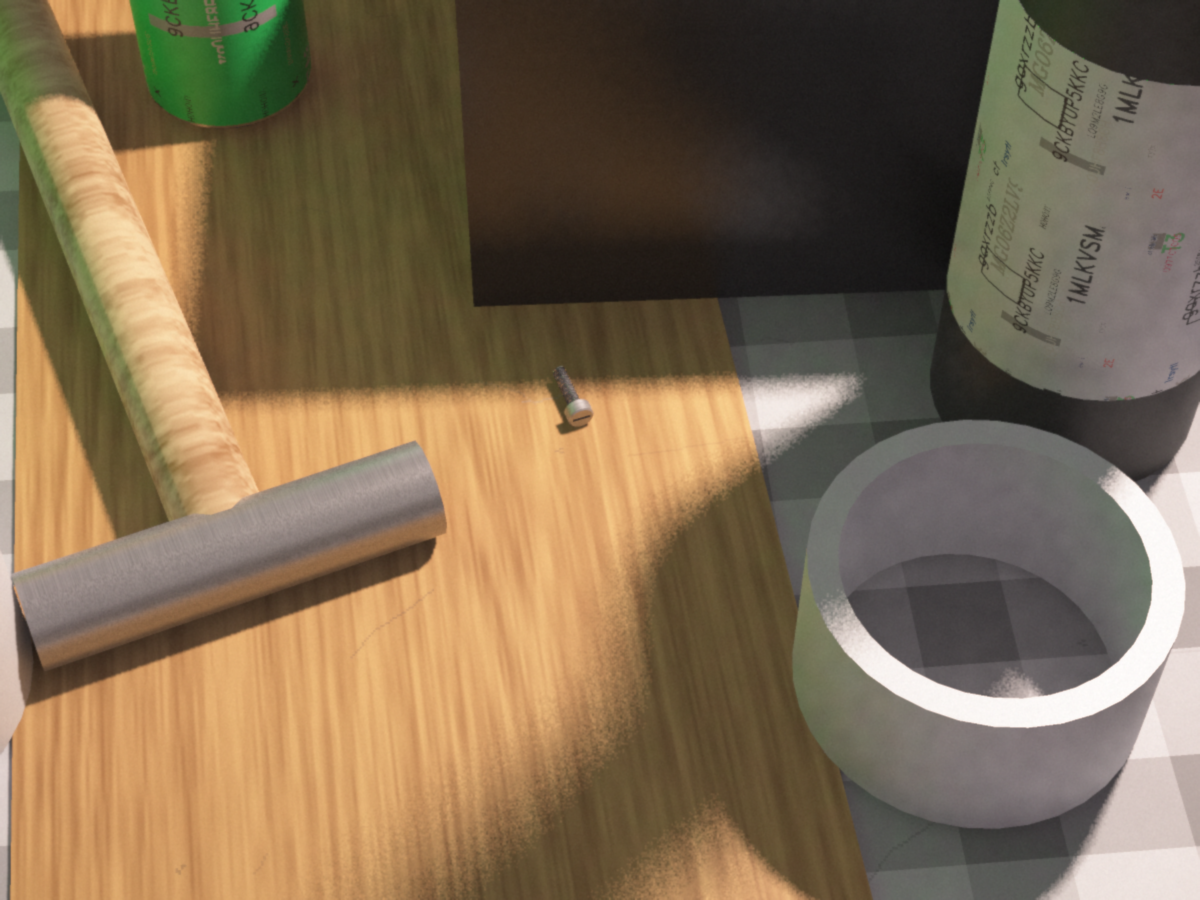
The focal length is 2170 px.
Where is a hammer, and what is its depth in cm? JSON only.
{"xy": [172, 408], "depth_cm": 58.6}
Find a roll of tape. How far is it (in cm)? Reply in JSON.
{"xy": [1028, 527], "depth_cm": 57.2}
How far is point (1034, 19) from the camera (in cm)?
49.9
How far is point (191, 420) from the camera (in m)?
0.583
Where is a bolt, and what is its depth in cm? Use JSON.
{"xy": [576, 405], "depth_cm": 61.0}
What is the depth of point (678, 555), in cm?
58.8
